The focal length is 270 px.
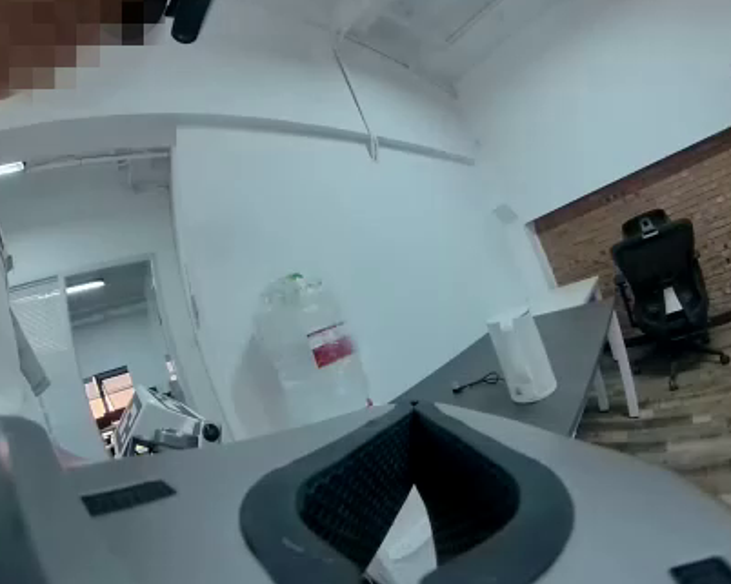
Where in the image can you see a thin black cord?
[460,388]

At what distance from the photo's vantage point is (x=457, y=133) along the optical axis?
1980 mm

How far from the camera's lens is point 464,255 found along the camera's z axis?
168.0 cm

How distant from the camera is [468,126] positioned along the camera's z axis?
88.29 inches

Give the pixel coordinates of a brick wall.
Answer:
(702, 195)

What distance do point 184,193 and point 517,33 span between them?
125.52 inches

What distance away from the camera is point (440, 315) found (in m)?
1.46

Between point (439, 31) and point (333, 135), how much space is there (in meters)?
1.57

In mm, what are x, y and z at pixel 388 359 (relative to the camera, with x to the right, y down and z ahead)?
(98, 306, 1233)

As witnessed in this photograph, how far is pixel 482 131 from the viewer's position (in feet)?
7.64

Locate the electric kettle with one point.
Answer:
(519,350)

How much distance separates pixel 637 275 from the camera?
120.5 centimetres

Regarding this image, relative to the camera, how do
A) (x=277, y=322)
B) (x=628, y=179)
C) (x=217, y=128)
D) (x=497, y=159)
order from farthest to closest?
1. (x=497, y=159)
2. (x=628, y=179)
3. (x=217, y=128)
4. (x=277, y=322)

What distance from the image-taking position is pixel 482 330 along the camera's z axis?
5.279 ft

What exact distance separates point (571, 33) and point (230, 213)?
10.181 ft

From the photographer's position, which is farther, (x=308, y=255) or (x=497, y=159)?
(x=497, y=159)

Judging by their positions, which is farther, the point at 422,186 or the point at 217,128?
the point at 422,186

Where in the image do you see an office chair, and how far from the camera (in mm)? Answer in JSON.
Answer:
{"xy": [662, 284], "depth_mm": 1078}

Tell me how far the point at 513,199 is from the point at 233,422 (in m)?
2.66

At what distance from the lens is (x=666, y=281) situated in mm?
1054

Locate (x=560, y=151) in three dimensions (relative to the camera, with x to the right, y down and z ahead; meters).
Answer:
(1.697, -1.228, 1.848)
